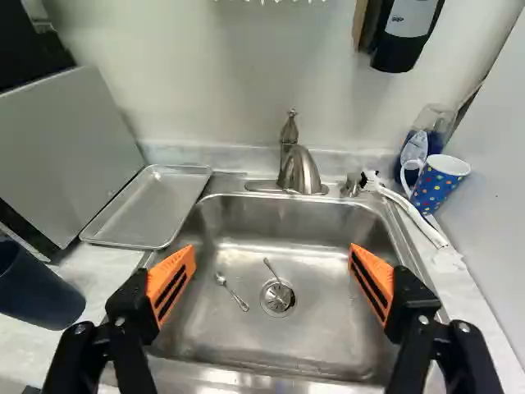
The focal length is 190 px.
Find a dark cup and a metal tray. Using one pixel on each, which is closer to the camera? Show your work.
Dark cup: pixel (50, 312), depth ≈ 28.7 cm
Metal tray: pixel (144, 217), depth ≈ 49.0 cm
Depths: 28.7 < 49.0
Closer to the camera: dark cup
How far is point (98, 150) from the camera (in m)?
0.450
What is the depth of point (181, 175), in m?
0.622
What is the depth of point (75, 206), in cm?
41.1
